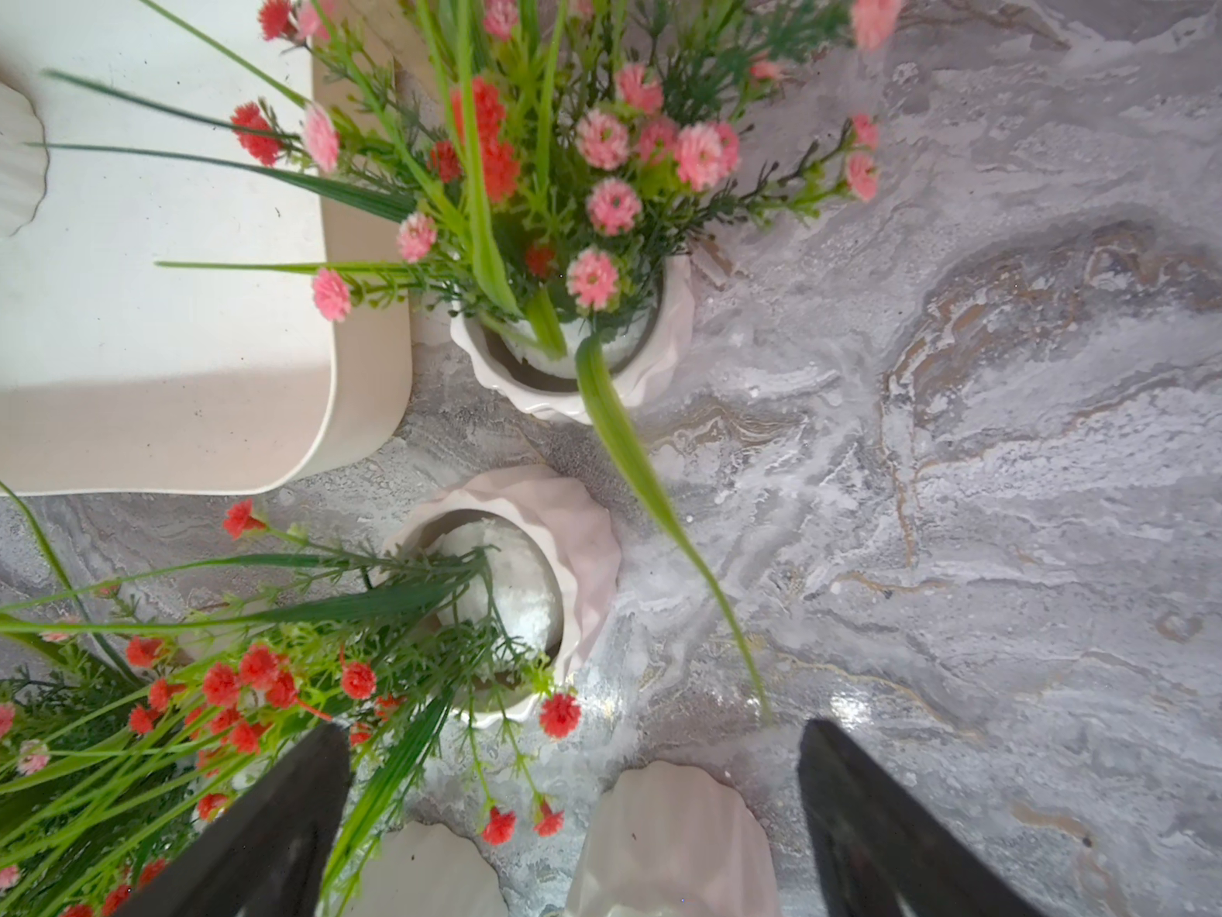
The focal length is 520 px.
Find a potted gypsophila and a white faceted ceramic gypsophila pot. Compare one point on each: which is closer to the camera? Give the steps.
Potted gypsophila: pixel (552, 201), depth ≈ 11.0 cm
White faceted ceramic gypsophila pot: pixel (531, 511), depth ≈ 19.7 cm
Comparison: 11.0 < 19.7
Closer to the camera: potted gypsophila
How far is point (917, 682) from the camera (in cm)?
23.3
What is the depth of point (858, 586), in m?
0.236
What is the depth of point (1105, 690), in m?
0.216
